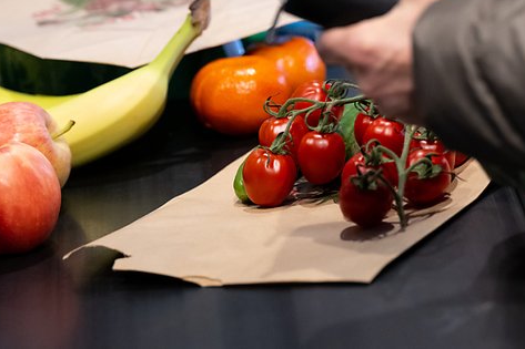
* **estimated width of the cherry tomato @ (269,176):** 3.4 cm
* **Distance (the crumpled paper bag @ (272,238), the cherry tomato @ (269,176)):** 4.6 cm
